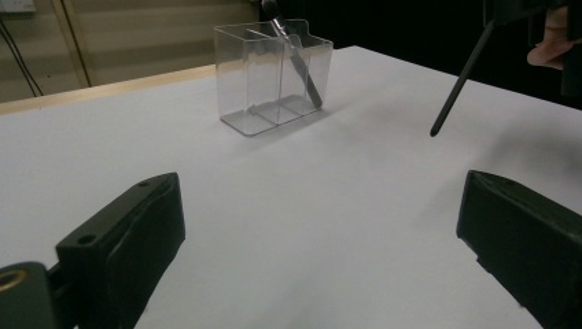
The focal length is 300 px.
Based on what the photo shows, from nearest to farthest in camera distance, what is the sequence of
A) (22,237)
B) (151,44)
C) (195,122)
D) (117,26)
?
(22,237), (195,122), (117,26), (151,44)

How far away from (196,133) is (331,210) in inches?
6.62

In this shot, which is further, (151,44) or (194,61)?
(194,61)

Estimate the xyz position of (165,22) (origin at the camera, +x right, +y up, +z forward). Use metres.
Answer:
(-0.583, 0.665, 1.381)

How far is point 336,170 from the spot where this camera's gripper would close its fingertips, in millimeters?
174

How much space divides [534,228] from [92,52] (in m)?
1.547

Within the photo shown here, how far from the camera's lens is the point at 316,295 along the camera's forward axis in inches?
6.97

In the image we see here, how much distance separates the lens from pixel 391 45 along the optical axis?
1.027m

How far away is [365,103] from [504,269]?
14.44 inches

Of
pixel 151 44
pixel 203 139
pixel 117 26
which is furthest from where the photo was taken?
pixel 151 44

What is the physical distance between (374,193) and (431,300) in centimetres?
9.9

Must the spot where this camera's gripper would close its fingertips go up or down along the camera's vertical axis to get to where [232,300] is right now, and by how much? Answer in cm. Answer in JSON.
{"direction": "down", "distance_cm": 7.2}

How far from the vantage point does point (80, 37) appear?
3.884 feet

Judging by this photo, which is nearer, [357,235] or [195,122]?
[357,235]

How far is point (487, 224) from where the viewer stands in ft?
0.260

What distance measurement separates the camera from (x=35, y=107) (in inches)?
14.80

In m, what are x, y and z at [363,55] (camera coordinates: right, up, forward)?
(0.154, 0.229, 0.623)

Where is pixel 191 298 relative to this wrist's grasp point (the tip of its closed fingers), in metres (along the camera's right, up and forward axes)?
(-0.067, -0.070, 0.056)

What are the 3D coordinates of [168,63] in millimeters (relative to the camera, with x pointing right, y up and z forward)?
(-610, 505, 1480)

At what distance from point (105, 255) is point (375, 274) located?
0.172 m

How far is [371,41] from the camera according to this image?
1097 mm

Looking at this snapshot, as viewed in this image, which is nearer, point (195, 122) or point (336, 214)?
point (336, 214)

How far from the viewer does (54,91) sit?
1.205 metres

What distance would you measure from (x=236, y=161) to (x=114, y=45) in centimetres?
133.0

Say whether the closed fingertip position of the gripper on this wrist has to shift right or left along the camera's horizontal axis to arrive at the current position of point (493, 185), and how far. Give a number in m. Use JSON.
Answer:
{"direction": "right", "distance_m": 0.044}

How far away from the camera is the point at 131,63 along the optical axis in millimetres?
1361

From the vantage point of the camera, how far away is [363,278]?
189 mm
